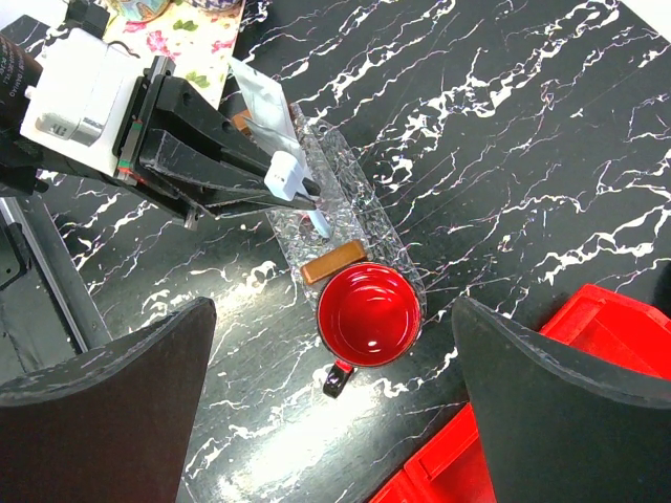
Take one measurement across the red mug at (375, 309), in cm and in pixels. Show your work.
Real size ≈ 8.7 cm
Endpoints: (324, 343), (411, 287)
Size in pixels = sqrt((411 - 324)^2 + (343 - 287)^2) = 103 px
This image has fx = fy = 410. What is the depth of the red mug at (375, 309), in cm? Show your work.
Depth = focal length * real size / size in pixels = 410 * 8.7 / 103 = 34.6 cm
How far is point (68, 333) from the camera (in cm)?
47.2
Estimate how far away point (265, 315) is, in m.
0.446
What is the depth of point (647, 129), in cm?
43.3
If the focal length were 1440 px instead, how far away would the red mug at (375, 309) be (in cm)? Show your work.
Depth = focal length * real size / size in pixels = 1440 * 8.7 / 103 = 121.6 cm
